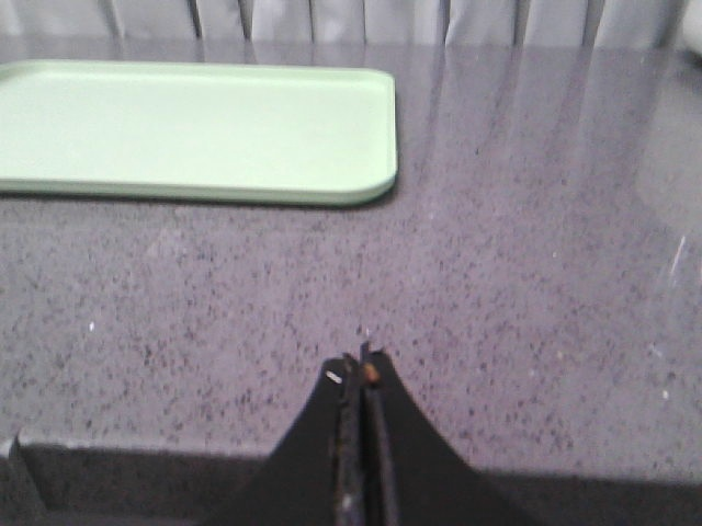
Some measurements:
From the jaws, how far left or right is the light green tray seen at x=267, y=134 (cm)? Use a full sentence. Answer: The lateral move that lines the hand up with the light green tray is 6.7 cm to the left.
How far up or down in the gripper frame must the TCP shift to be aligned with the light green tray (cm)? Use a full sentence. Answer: Seen from the wrist camera, the light green tray sits off the gripper axis vertically, at 0.9 cm up.
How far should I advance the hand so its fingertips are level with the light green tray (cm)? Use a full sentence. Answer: For the fingertips to be even with the light green tray, the arm must advance 31.7 cm.
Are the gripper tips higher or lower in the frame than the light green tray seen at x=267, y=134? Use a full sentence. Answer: In the frame, the gripper tips appear lower than the light green tray seen at x=267, y=134.
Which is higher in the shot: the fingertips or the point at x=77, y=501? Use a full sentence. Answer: In the shot, the fingertips appear higher than the point at x=77, y=501.
